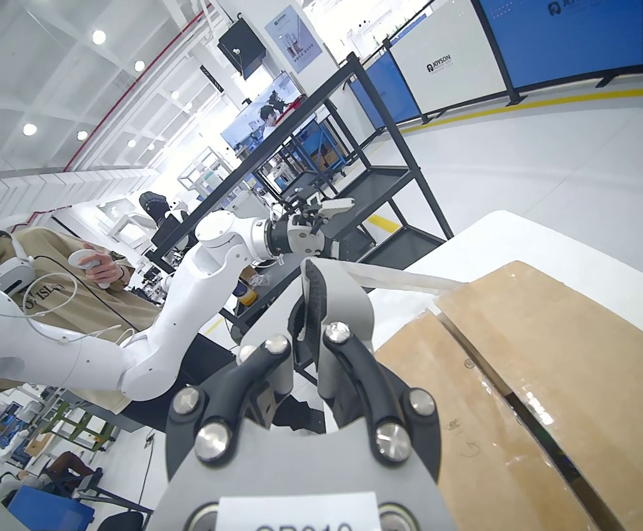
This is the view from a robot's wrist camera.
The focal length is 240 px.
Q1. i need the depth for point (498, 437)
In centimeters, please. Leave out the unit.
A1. 18.8

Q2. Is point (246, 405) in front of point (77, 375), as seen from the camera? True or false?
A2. True

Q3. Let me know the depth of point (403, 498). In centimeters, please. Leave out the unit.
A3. 4.9

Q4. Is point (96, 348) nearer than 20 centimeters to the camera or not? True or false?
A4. False

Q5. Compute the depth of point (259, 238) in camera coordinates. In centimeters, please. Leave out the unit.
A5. 40.8

